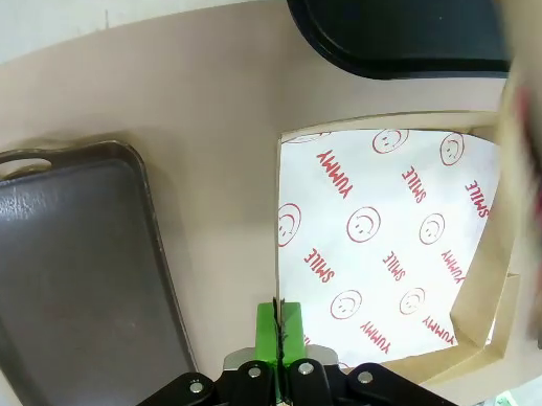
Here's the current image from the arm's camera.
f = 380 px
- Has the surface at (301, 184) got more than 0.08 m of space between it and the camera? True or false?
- true
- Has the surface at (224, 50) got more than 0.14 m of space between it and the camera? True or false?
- true
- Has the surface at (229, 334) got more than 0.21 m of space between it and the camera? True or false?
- true
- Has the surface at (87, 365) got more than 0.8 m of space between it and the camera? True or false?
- false
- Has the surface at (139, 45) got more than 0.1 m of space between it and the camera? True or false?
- true
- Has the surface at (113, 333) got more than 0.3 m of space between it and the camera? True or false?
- true
